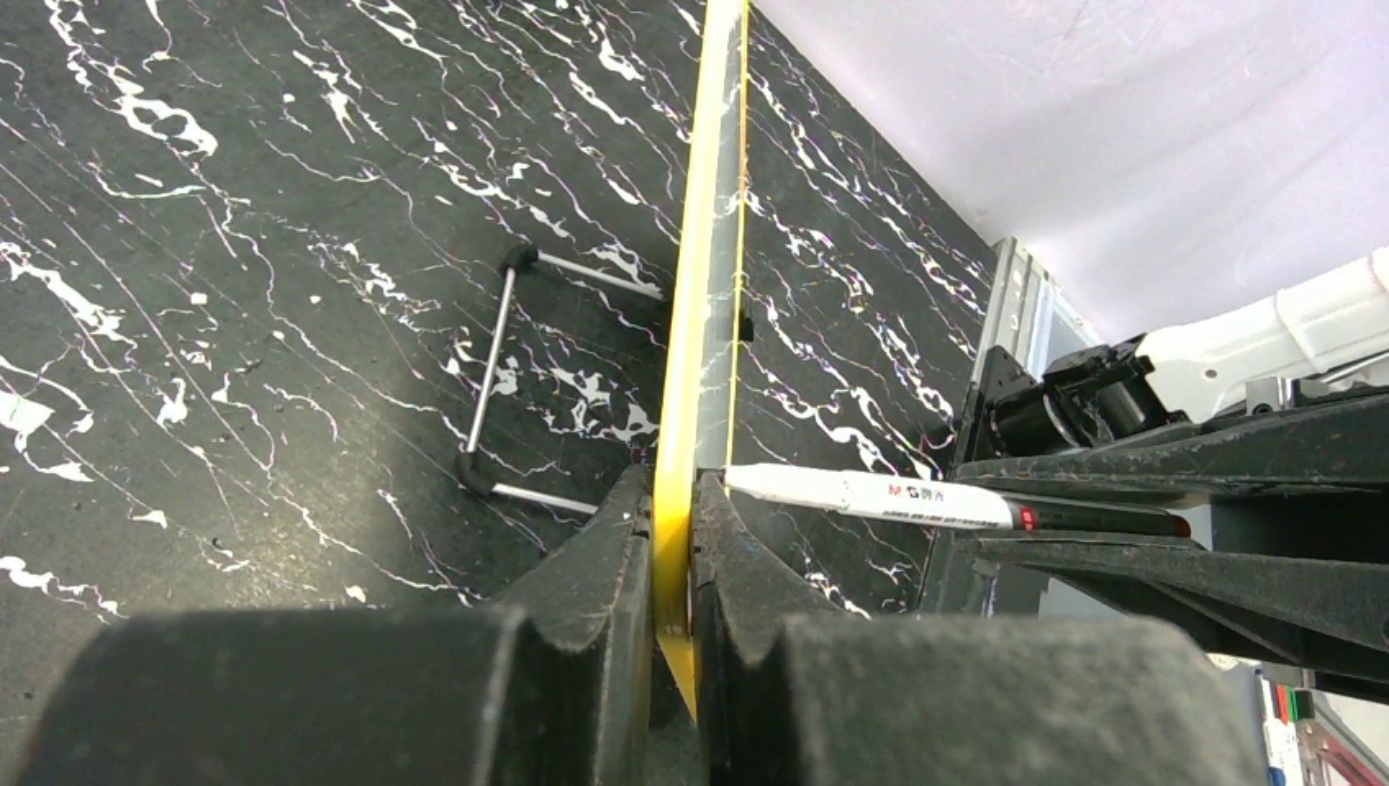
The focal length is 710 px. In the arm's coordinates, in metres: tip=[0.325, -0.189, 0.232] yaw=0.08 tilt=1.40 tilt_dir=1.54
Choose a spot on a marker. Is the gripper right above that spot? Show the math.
Marker: at (890, 498)
Spot straight below the gripper: (407, 634)
Error right in the image: about 0.044 m
Error up in the image: about -0.001 m
Image right, in the arm's axes = (cos(yaw), sin(yaw)) = (cos(0.08), sin(0.08)) = (0.997, 0.080)
Image up, in the arm's axes = (-sin(yaw), cos(yaw)) = (-0.080, 0.997)
Move = error right * image right + error up * image up = 0.044 * (0.997, 0.080) + (-0.001) * (-0.080, 0.997) = (0.044, 0.003) m
Target = tip + move = (0.325, -0.189) + (0.044, 0.003) = (0.369, -0.186) m
Length of the move = sqrt(0.044^2 + 0.003^2) = 0.044 m
Lined up (within 0.02 m)? 0.044 >= 0.02, so no
